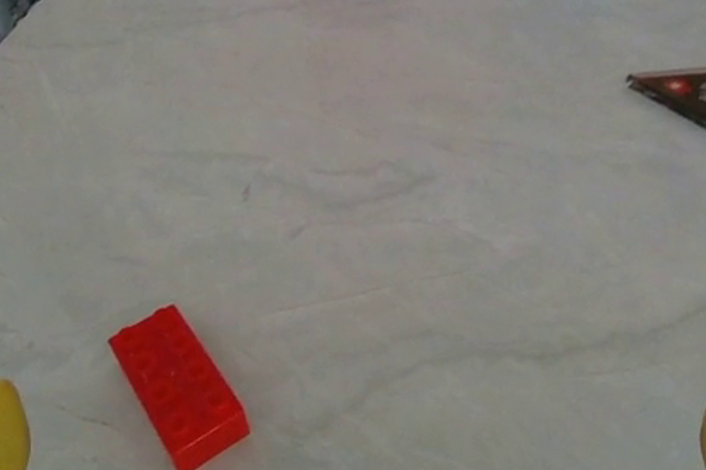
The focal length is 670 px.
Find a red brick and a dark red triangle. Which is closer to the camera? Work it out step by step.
Red brick: pixel (180, 388), depth ≈ 26.3 cm
Dark red triangle: pixel (682, 91), depth ≈ 42.5 cm
Comparison: 26.3 < 42.5
Answer: red brick
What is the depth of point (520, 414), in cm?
27.4
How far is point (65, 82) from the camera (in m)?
0.46
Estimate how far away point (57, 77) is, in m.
0.47
